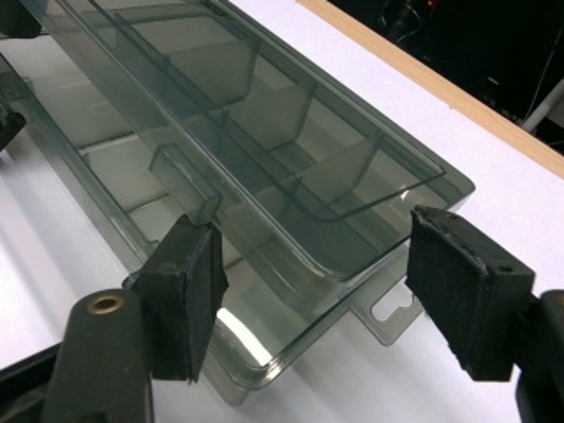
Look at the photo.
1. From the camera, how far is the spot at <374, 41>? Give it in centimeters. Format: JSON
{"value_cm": 43.7}
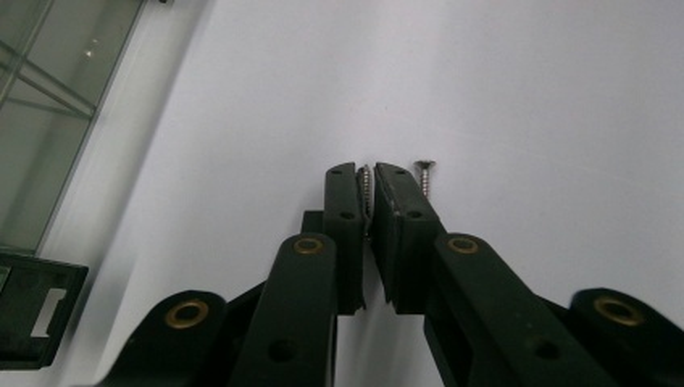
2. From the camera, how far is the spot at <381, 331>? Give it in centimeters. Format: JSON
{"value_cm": 10.6}
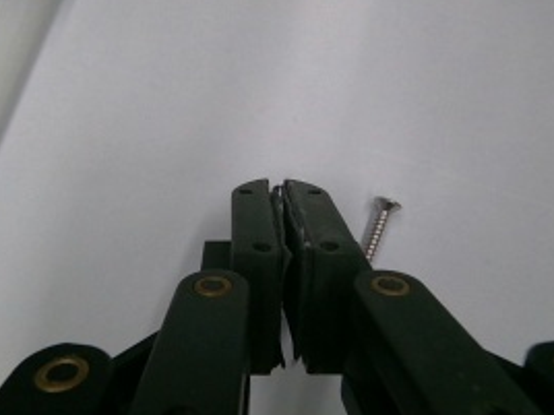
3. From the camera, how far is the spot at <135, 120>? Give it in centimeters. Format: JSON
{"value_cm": 11.9}
